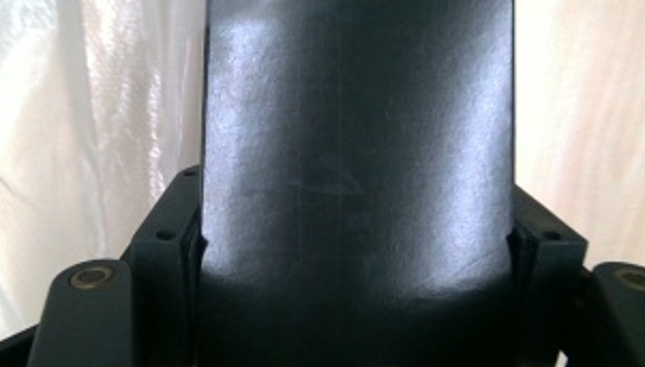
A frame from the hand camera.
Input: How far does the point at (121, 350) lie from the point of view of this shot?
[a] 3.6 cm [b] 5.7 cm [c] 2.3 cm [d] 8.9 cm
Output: b
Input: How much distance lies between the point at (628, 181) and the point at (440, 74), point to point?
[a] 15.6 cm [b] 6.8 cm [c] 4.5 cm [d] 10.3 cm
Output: a
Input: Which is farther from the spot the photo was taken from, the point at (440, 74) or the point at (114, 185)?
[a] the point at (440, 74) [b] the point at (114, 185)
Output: b
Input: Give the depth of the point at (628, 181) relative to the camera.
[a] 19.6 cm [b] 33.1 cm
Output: a
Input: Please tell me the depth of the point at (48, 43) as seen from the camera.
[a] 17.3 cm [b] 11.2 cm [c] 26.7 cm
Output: a
